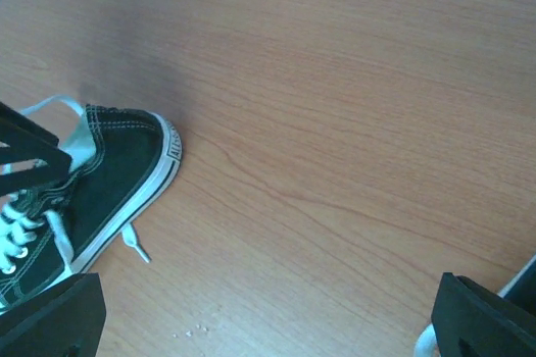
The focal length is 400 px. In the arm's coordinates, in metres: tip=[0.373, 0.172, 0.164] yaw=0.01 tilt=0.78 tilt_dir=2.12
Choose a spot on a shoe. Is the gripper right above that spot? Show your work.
Shoe: pixel (55, 226)
Where the gripper would land: (389, 262)
Gap right in the picture ≈ -0.241 m
Gap up in the picture ≈ 0.017 m
Picture right, in the arm's axes = (cos(yaw), sin(yaw)) = (cos(0.01), sin(0.01)) = (1.000, 0.010)
Picture up, in the arm's axes = (-sin(yaw), cos(yaw)) = (-0.010, 1.000)
Move = gap right × picture right + gap up × picture up = -0.241 × (1.000, 0.010) + 0.017 × (-0.010, 1.000) = (-0.241, 0.015) m
Target = tip + move = (0.373, 0.172) + (-0.241, 0.015) = (0.132, 0.187) m
Distance to move = √((-0.241)² + 0.015²) = 0.241 m
Lined up (within 0.02 m)? 0.241 ≥ 0.02, so no
